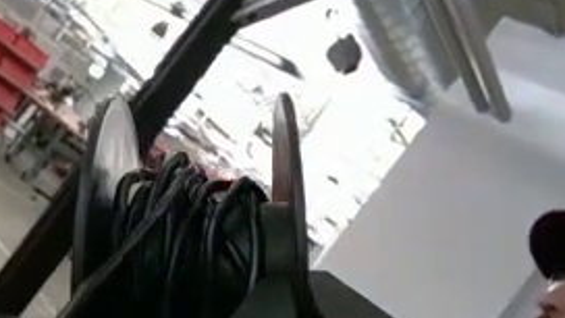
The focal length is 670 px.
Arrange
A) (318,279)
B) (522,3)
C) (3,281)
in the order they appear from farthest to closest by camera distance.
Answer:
(522,3)
(3,281)
(318,279)

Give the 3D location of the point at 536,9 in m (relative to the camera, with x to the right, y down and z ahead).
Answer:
(1.247, -0.735, 3.449)

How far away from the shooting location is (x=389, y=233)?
3.521 metres

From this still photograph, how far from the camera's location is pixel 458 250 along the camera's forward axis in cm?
330.3

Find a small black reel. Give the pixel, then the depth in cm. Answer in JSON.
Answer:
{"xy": [179, 271], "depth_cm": 11.7}

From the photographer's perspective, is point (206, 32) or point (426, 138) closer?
point (206, 32)

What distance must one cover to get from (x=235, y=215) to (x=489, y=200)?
3377mm

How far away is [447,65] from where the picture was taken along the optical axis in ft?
12.463

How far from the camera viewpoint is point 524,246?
316.6cm

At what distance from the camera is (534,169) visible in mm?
3298

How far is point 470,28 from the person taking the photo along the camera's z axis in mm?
3086

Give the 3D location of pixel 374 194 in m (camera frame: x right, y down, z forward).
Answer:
(0.489, 0.193, 3.671)

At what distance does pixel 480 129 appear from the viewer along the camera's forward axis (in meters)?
3.528

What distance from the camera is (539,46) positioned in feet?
11.669

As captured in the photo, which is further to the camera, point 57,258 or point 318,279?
point 57,258

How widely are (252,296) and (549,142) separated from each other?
347.2cm

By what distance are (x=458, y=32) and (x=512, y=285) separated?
1168mm

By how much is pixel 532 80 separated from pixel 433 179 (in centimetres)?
69.7
